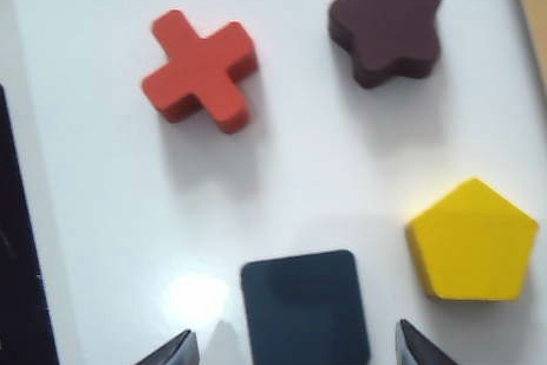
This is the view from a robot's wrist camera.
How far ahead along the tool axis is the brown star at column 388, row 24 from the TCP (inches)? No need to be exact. 2 in
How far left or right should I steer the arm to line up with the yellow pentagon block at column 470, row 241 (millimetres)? 48 mm to the right
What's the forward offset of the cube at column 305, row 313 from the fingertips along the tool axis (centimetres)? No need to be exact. 1 cm
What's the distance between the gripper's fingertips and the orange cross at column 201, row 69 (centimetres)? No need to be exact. 8 cm
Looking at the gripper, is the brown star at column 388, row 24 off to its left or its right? right
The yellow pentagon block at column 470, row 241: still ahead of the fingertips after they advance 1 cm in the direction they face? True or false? true
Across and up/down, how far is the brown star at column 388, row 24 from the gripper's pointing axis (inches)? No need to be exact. 1 in to the right, then 3 in up
